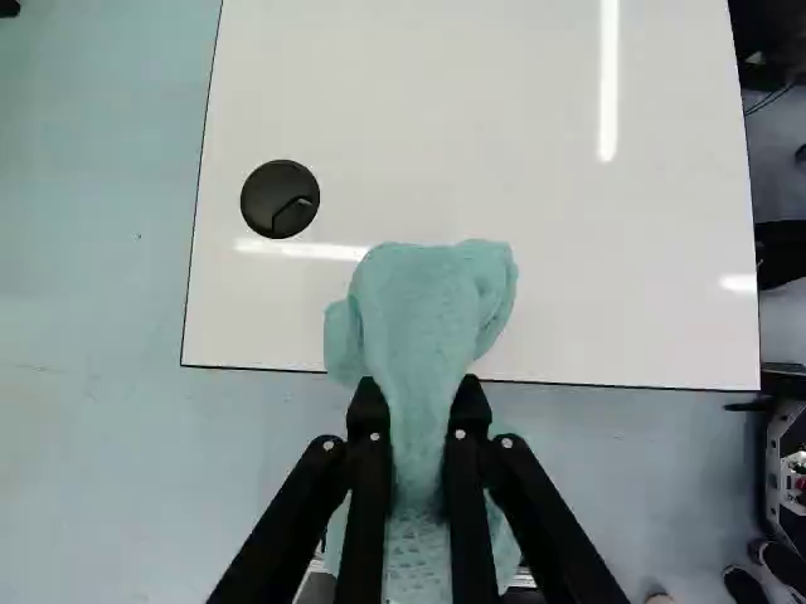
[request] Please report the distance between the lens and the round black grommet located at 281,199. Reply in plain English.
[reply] The round black grommet located at 281,199 has a depth from the camera of 13.0 inches.
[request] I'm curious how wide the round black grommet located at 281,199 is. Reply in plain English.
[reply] For the round black grommet located at 281,199, the width is 3.5 inches.
